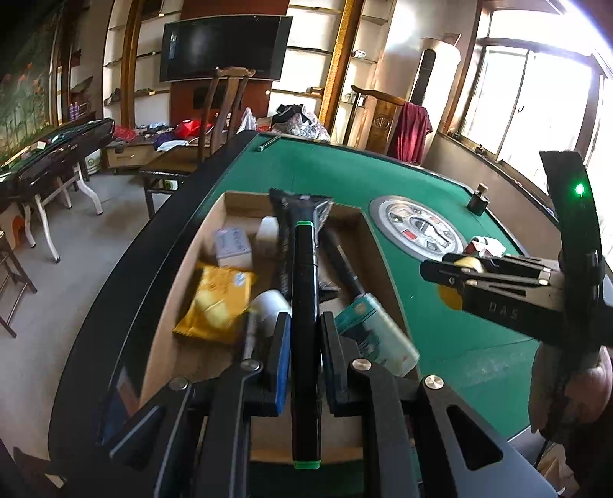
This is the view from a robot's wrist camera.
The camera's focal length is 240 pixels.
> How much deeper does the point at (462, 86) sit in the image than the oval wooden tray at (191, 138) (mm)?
I don't see an oval wooden tray.
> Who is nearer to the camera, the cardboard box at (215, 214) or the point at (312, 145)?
the cardboard box at (215, 214)
